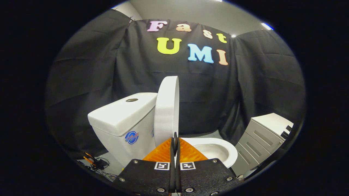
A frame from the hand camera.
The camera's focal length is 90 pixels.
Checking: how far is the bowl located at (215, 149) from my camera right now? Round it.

44 cm

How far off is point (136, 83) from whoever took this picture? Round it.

89 cm

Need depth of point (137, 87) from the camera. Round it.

90 cm

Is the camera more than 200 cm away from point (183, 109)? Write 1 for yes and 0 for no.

0

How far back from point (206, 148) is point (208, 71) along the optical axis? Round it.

54 cm

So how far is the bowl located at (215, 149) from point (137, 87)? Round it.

97 cm

